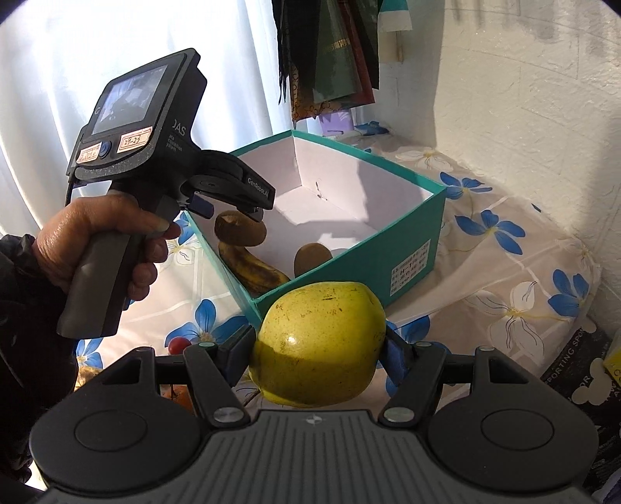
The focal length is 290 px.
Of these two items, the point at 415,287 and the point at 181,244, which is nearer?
the point at 415,287

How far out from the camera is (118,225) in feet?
0.43

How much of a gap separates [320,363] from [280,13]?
443 millimetres

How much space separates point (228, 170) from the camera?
18.4 centimetres

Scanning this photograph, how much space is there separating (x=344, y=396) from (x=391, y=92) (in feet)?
2.18

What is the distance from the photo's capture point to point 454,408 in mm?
54

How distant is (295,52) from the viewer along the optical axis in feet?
1.20

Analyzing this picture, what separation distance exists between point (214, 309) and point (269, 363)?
0.24 meters

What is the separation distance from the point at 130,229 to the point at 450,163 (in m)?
0.54

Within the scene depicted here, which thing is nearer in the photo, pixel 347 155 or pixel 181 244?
pixel 347 155

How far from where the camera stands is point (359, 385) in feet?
0.36

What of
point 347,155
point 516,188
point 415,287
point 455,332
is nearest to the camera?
point 455,332

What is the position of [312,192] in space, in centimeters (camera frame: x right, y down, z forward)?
(-0.2, -11.7, 48.3)

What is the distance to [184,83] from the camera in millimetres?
129

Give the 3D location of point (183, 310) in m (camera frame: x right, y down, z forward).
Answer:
(-0.161, 0.061, 0.331)

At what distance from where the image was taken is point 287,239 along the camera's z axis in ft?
1.31

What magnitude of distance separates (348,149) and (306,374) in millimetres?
313

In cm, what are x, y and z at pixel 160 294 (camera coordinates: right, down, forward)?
(-21.2, 4.5, 35.9)

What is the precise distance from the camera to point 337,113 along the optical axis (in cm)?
47.4

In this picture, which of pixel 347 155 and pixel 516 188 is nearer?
pixel 347 155

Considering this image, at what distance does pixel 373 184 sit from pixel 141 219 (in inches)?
10.72

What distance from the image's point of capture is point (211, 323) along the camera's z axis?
0.31 m

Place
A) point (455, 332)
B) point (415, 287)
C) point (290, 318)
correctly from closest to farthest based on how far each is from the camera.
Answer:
point (290, 318) → point (455, 332) → point (415, 287)
